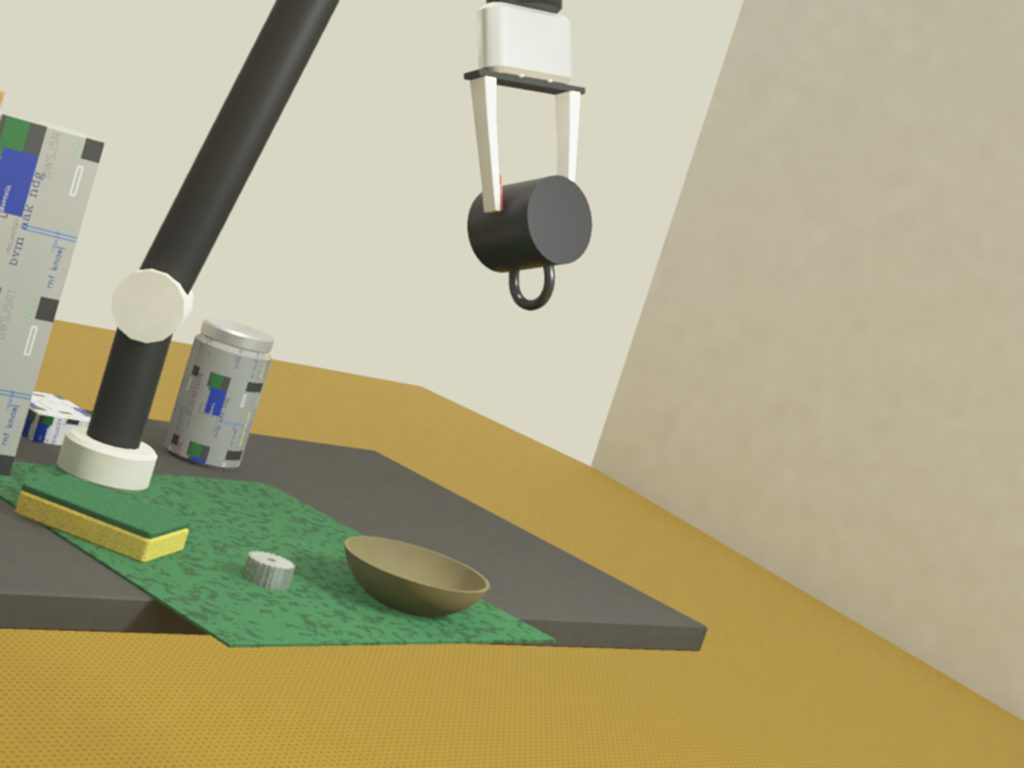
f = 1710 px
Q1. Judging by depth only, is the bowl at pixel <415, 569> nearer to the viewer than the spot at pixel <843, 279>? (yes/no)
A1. Yes

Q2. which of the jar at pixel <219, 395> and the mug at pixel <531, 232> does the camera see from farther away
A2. jar

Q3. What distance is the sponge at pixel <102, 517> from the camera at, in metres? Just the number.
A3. 1.30

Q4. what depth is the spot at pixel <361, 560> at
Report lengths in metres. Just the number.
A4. 1.36

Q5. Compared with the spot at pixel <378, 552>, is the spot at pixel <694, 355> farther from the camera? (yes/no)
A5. Yes

